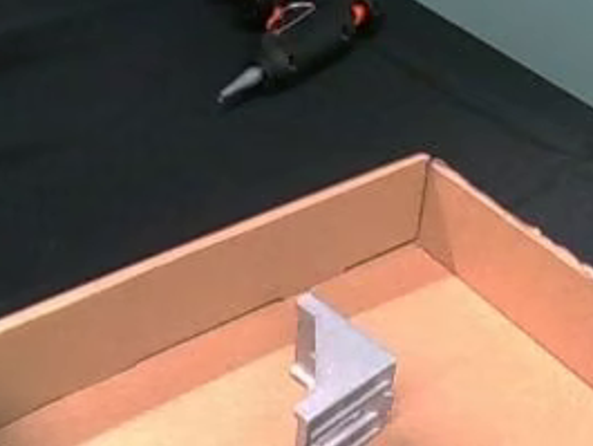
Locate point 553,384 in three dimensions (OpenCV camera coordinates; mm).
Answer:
(89, 57, 312)

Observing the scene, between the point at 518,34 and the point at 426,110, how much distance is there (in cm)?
47.4

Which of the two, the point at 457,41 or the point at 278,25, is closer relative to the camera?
the point at 278,25

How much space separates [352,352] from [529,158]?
0.189 meters

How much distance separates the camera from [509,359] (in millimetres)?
319

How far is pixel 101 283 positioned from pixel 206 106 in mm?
184

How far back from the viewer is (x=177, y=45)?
0.499m

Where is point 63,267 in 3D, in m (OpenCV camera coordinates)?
(-0.094, 0.018, 0.350)

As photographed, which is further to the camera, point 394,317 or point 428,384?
point 394,317

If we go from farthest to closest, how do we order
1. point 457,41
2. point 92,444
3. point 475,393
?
point 457,41 > point 475,393 > point 92,444

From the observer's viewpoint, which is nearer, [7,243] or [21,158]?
[7,243]

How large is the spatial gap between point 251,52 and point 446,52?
10.5 centimetres

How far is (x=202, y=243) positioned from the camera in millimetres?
303

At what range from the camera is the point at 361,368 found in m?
0.265

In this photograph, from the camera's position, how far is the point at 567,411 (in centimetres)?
30.2

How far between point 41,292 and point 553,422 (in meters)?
0.194

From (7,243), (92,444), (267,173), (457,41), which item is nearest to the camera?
(92,444)

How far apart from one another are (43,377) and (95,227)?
3.97 inches

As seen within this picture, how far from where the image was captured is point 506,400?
30.5 centimetres

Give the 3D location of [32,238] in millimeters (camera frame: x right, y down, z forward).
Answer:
(-111, 6, 364)

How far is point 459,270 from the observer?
351mm

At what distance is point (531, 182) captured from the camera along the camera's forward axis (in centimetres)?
40.7

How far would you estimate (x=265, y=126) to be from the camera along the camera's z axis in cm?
43.8
